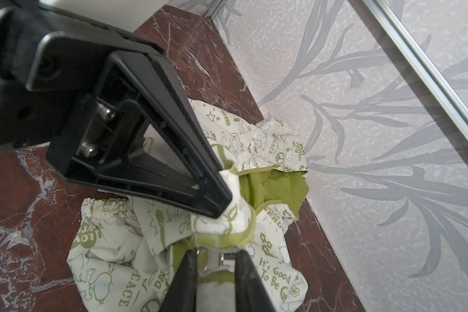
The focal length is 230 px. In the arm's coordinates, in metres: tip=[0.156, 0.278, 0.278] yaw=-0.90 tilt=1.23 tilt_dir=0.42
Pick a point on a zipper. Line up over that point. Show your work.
Zipper: pixel (243, 234)
Spot straight below the gripper: (84, 304)
Gap right in the image ≈ 0.023 m
Gap up in the image ≈ 0.014 m
Image right, in the arm's axes = (cos(yaw), sin(yaw)) = (cos(-0.90), sin(-0.90)) = (0.622, -0.783)
Image up, in the arm's axes = (-sin(yaw), cos(yaw)) = (0.783, 0.622)
Move = gap right · image right + gap up · image up = 0.023 · (0.622, -0.783) + 0.014 · (0.783, 0.622) = (0.025, -0.009) m
Target = tip + move = (0.156, 0.278) + (0.025, -0.009) = (0.181, 0.269) m
Distance to move = √(0.025² + (-0.009)²) = 0.027 m
Lined up before moving (within 0.02 m)? 0.027 ≥ 0.02, so no
